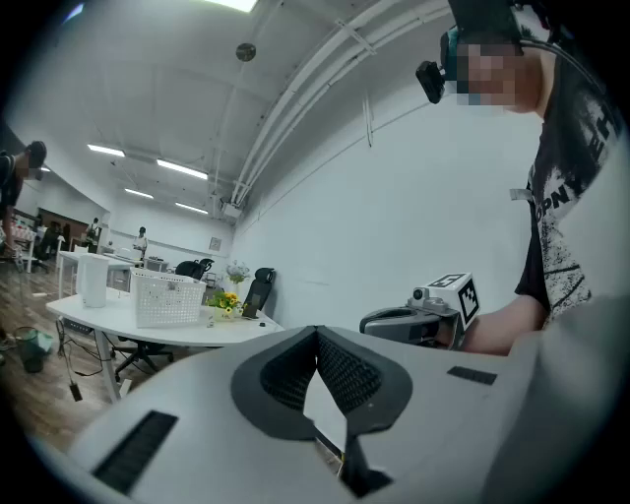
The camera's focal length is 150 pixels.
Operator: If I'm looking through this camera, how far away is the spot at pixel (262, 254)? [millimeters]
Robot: 2171
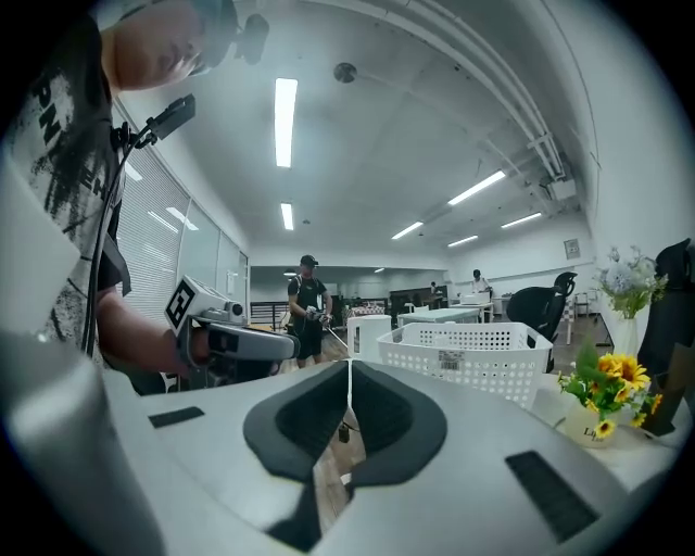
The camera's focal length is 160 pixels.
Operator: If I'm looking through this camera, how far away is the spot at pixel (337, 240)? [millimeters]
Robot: 5425
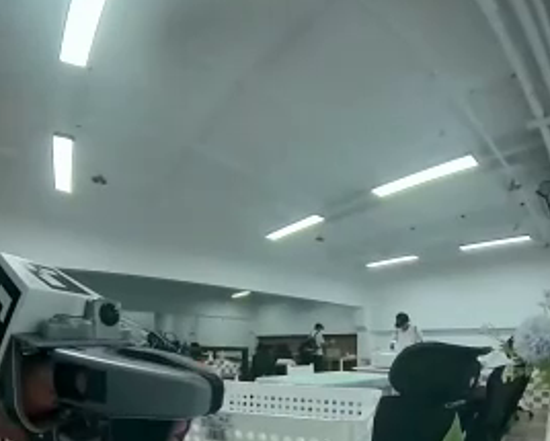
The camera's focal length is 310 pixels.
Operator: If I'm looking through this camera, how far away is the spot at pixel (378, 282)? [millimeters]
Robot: 6345
